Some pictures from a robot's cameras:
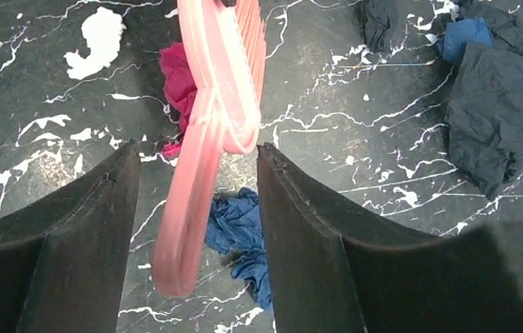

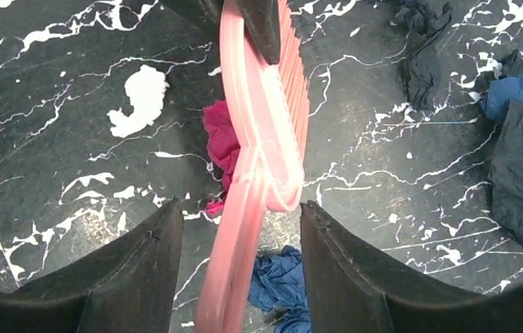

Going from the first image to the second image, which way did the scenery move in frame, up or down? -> Down.
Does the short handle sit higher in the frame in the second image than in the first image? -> No.
